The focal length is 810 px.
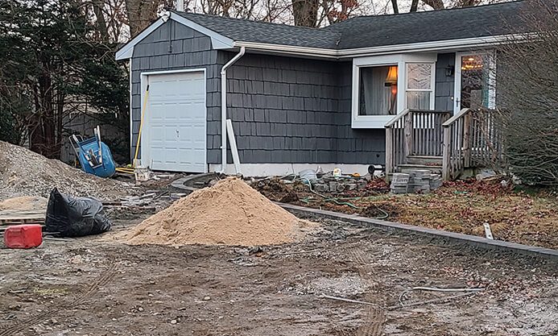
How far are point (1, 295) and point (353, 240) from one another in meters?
4.43

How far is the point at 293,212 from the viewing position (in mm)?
12066

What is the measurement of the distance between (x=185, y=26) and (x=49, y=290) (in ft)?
38.2

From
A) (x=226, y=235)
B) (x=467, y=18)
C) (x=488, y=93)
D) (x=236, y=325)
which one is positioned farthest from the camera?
(x=467, y=18)

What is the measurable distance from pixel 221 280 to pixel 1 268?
2.24 metres

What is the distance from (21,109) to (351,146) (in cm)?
825

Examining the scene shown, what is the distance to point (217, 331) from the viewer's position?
219 inches

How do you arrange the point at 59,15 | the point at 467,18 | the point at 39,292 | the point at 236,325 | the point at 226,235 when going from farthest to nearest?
1. the point at 59,15
2. the point at 467,18
3. the point at 226,235
4. the point at 39,292
5. the point at 236,325

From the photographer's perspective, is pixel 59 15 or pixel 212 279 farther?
pixel 59 15

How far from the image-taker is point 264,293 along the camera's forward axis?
22.6ft

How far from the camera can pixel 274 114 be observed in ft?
58.6

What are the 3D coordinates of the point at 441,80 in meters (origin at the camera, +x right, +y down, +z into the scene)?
(3.42, -1.84, 17.07)

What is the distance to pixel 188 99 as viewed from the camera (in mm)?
17889

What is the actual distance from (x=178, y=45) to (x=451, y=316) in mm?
13207

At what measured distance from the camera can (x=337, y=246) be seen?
367 inches

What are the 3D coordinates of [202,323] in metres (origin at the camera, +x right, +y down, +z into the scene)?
(-0.55, 1.13, 5.80)

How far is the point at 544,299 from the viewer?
247 inches

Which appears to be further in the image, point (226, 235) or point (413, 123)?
point (413, 123)

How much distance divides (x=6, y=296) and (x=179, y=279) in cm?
159

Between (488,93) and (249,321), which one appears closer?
(249,321)

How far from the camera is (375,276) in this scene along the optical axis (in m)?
7.56

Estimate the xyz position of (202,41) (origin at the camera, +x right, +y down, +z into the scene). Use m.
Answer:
(-1.62, -2.67, 17.33)

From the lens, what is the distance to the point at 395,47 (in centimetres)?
1692
